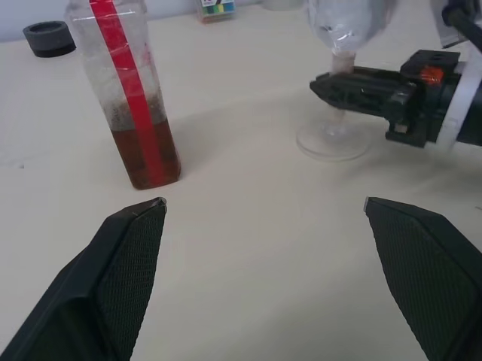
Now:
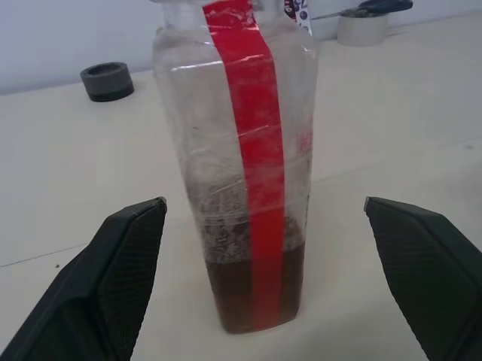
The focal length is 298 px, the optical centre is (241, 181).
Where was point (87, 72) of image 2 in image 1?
[29, 29]
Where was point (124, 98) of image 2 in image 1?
[67, 54]
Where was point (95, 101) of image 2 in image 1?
[39, 56]
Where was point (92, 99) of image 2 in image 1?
[36, 55]
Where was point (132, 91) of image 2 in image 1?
[74, 48]
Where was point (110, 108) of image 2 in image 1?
[54, 63]
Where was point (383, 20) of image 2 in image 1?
out of view
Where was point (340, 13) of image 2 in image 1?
out of view
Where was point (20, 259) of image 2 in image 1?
out of view
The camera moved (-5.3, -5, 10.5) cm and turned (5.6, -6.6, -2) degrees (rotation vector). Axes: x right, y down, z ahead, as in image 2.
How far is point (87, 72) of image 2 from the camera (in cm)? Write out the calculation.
In image 1: (29, 29)
Lens distortion: small
With the camera's turn undone = (29, 29) rotated by (-5.6, 6.6, 2) degrees = (89, 67)
Disparity in y = 67 - 72 = -5 px, too small to triangulate
Depth by eye ≈ 42.0 cm
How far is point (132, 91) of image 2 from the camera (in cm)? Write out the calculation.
In image 1: (74, 48)
Lens distortion: small
With the camera's turn undone = (74, 48) rotated by (-5.6, 6.6, 2) degrees = (125, 83)
Disparity in y = 83 - 91 = -8 px, too small to triangulate
Depth by eye ≈ 44.8 cm
